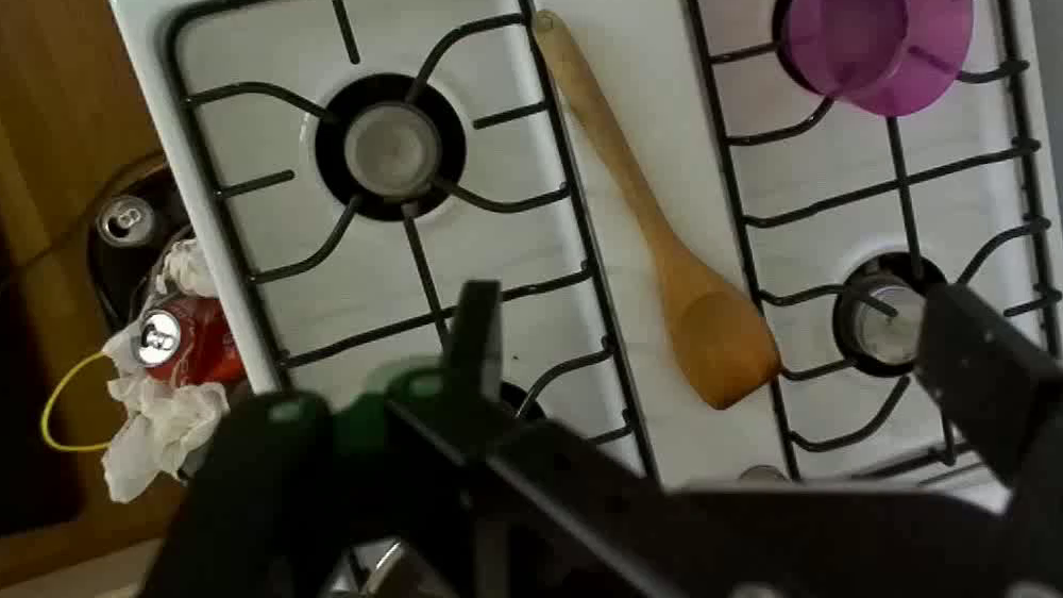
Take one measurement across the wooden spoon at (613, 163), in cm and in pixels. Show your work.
Actual size ≈ 29.7 cm
Edge pixels: (533, 30), (750, 391)
Size in the image = √((750 - 533)² + (391 - 30)²) = 421 px
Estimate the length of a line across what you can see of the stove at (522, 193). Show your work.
Actual size ≈ 59.9 cm
Edge pixels: (200, 238), (1043, 122)
Size in the image = √((1043 - 200)² + (238 - 122)²) = 851 px
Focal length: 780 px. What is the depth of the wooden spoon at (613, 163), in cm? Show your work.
Depth = focal length · actual size / size in the image = 780 · 29.7 / 421 = 55.0 cm
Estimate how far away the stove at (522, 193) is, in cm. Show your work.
Depth = focal length · actual size / size in the image = 780 · 59.9 / 851 = 54.9 cm
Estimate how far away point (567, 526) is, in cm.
8.1
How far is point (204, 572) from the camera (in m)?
0.080
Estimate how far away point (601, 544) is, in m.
0.078
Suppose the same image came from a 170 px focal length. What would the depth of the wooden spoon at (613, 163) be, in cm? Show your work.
Depth = focal length · actual size / size in the image = 170 · 29.7 / 421 = 12.0 cm
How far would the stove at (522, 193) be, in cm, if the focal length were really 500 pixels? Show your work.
Depth = focal length · actual size / size in the image = 500 · 59.9 / 851 = 35.2 cm
